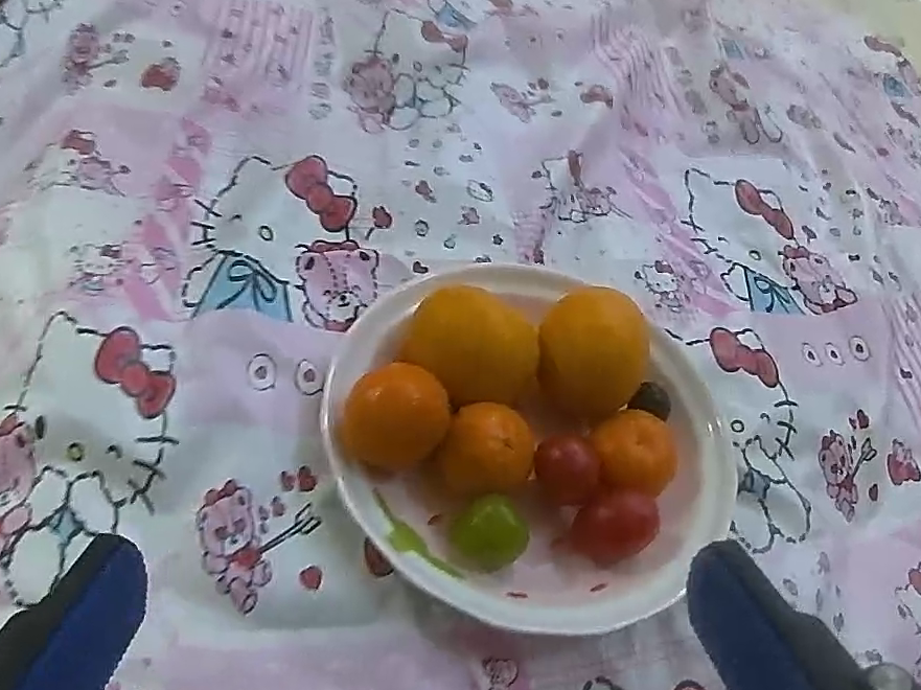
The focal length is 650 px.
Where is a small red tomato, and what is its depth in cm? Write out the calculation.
Position in the image: (565, 464)
Endpoints: (567, 434), (567, 505)
Apparent size = 505 - 434 = 71 px
True size ~ 3.1 cm
Depth = focal length * true size / apparent size = 650 * 3.1 / 71 = 28.4 cm
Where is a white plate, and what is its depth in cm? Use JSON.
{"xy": [553, 592], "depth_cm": 25.1}
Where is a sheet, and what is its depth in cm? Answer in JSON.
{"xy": [303, 87], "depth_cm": 43.8}
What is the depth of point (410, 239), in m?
0.357
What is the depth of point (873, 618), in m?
0.249
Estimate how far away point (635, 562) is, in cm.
26.6
